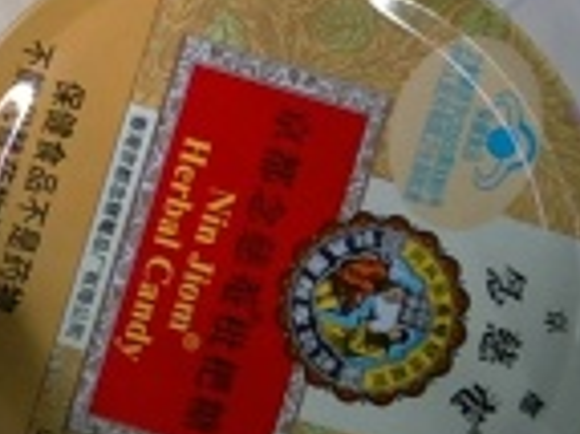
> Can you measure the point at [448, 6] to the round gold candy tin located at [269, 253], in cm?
About 2.6cm apart.
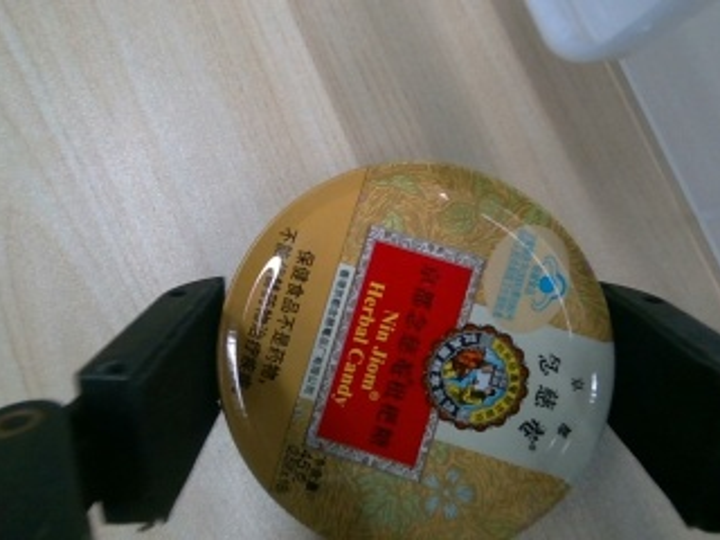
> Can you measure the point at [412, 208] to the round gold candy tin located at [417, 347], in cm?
About 2.1cm apart.
